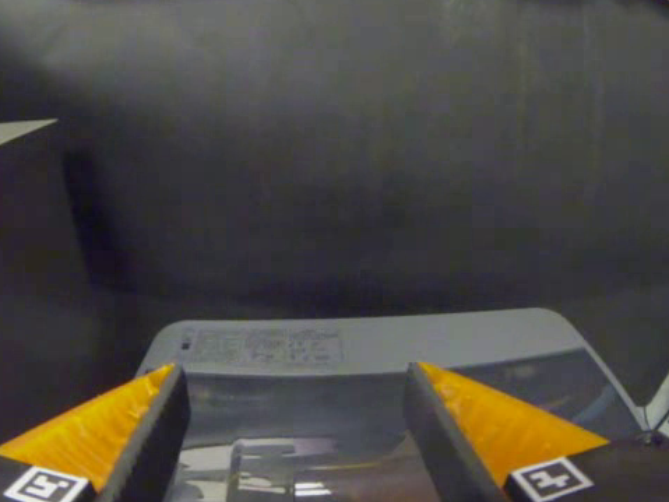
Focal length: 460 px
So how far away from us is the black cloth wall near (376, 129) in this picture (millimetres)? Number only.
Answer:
302
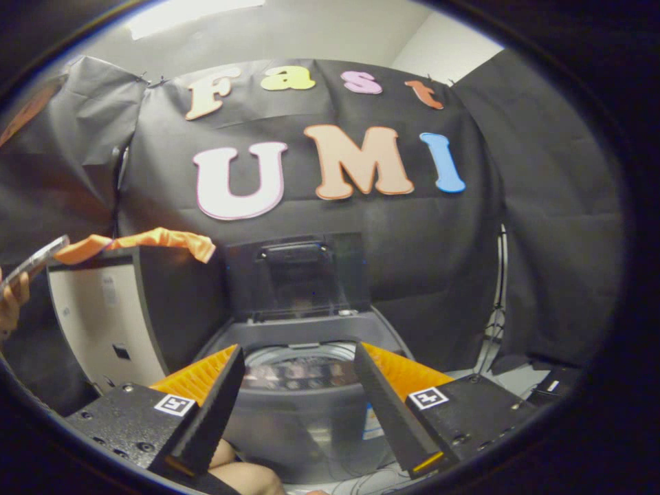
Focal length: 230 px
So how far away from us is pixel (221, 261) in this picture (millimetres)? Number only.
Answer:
556
